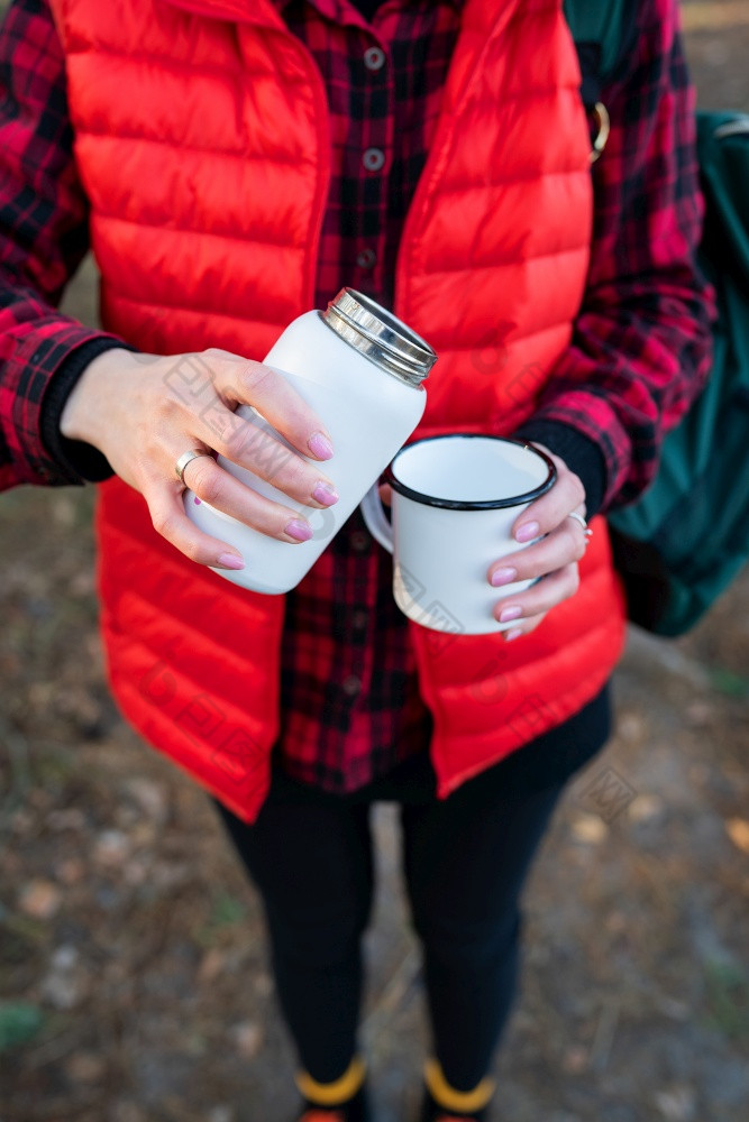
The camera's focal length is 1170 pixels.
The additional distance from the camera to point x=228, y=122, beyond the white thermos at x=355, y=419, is 11.9 centimeters.
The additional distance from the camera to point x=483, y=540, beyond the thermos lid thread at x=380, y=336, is 10.0 centimeters.
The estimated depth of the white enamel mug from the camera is 68.1 centimeters.
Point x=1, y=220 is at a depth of 77.3 centimeters.
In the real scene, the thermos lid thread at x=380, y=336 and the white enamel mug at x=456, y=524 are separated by 13.7 centimeters, point to point.
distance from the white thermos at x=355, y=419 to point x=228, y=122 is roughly 24.6 centimeters
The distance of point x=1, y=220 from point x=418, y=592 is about 36.9 centimeters.
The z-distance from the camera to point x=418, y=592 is 72.7 centimeters.
